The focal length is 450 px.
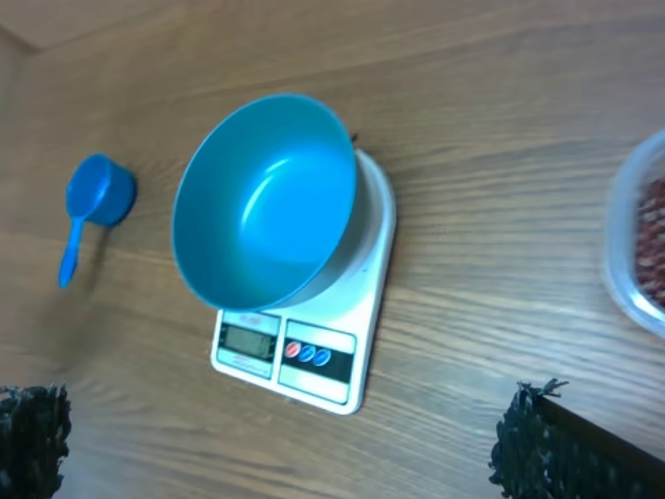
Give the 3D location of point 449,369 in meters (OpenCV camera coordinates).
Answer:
(0.082, 0.086, 0.330)

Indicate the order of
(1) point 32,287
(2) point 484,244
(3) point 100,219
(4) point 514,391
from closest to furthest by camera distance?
(4) point 514,391, (2) point 484,244, (3) point 100,219, (1) point 32,287

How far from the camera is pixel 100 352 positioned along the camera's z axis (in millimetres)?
514

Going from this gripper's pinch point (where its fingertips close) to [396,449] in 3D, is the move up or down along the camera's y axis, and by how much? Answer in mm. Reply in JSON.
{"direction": "down", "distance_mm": 111}

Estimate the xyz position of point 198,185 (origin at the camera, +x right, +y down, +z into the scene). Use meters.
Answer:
(-0.115, -0.055, 0.375)

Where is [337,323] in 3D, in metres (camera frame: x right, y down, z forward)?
(0.003, 0.058, 0.356)

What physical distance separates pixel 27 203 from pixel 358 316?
0.646 m

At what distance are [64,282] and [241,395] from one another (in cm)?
27.9

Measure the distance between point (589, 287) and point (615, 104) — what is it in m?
0.130

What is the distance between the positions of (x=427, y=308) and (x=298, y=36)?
33.3 centimetres

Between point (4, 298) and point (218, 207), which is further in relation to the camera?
point (4, 298)

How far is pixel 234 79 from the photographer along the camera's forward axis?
0.527 meters

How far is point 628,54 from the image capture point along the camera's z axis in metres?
0.332

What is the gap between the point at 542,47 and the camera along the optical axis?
36.2cm

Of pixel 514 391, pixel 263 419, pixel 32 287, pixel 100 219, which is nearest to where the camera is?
pixel 514 391

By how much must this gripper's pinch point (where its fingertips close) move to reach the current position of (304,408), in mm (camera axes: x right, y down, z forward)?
(-15, 98, 280)

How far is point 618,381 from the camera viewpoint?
0.285m

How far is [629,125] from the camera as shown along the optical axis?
1.048 ft

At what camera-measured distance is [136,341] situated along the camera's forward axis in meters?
0.489

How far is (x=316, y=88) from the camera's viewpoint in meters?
0.461

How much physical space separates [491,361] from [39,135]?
2.639 ft

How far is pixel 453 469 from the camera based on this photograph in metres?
0.312

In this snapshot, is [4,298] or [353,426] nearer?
[353,426]

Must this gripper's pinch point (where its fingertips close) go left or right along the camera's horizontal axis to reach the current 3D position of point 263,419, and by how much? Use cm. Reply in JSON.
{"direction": "left", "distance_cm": 5.1}

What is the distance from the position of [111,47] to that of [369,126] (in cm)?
52.7

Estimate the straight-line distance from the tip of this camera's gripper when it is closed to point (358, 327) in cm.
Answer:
25.7

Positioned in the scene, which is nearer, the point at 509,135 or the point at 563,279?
the point at 563,279
